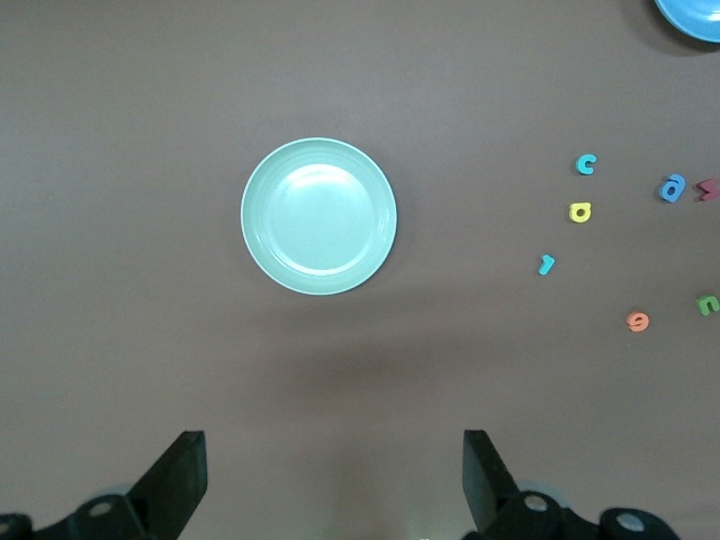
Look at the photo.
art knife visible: No
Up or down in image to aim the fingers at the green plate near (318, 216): Up
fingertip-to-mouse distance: Not in view
